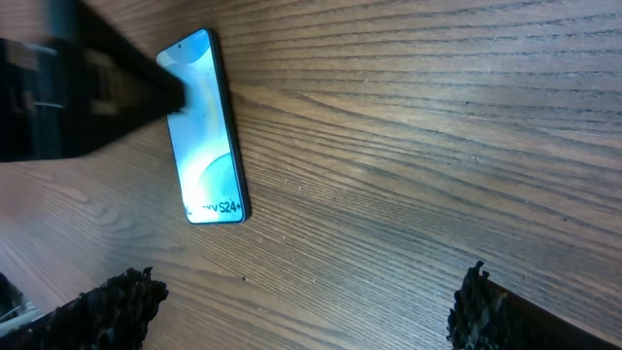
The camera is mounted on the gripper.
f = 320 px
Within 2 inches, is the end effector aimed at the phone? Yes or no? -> no
